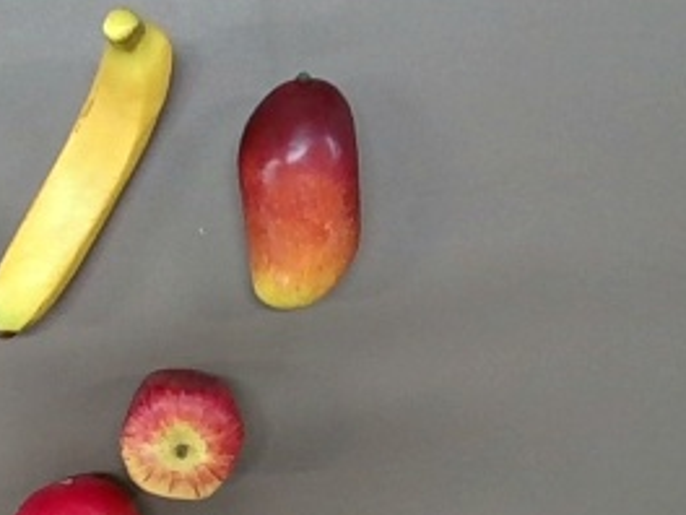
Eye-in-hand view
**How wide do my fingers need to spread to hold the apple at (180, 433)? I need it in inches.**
About 2.4in.

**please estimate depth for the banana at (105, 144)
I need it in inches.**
About 20.9in.

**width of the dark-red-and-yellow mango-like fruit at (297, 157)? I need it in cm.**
About 5.9cm.

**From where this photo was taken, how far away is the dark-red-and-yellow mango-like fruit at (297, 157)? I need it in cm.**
About 50.7cm.

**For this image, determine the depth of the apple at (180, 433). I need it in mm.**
About 528mm.

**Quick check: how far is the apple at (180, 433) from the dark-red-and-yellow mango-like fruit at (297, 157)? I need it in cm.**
About 15.5cm.

